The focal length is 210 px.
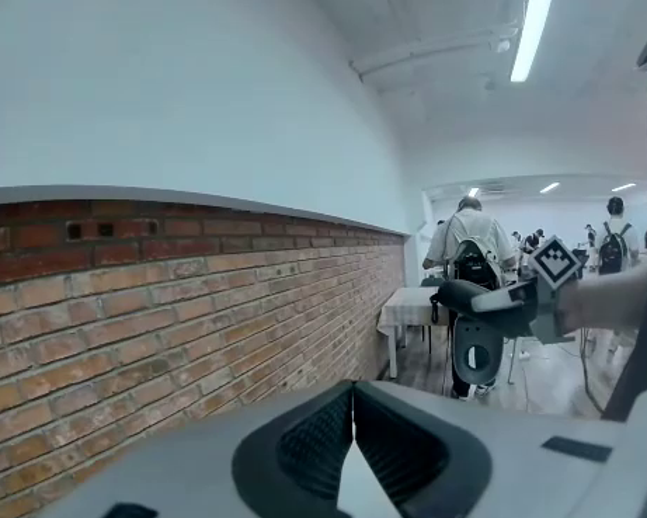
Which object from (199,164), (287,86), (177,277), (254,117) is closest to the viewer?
(199,164)

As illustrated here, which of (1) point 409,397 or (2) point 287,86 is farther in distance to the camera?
(2) point 287,86

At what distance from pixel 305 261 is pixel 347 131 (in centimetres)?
88.3

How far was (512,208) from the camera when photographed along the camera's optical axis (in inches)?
148.12

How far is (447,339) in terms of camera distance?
239.1 cm

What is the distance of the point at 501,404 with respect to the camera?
1076 millimetres

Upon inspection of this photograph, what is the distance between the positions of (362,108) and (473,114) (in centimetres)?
216.1

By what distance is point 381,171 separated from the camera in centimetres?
181.6

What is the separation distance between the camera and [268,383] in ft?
2.41

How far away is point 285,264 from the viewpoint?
35.75 inches

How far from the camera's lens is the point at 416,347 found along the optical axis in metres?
2.30

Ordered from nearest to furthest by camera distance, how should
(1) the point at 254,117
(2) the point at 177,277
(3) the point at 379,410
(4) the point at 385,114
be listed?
(3) the point at 379,410 < (2) the point at 177,277 < (1) the point at 254,117 < (4) the point at 385,114

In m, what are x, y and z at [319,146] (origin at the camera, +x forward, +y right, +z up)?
(0.945, -0.026, 0.524)

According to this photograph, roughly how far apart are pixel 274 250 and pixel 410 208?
268.3cm

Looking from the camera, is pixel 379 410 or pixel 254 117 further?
pixel 254 117

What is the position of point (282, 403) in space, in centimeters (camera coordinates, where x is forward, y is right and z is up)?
(8.1, -1.9, -6.3)

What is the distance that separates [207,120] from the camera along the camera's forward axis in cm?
48.0

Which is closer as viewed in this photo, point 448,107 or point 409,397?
point 409,397

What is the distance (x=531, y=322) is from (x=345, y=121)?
141.4 centimetres

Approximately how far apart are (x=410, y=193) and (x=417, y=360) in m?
2.35

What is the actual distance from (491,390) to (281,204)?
6.803ft

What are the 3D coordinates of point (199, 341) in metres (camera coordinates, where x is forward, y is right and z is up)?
(0.555, -0.366, -0.234)

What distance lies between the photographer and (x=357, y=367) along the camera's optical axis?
138.2cm
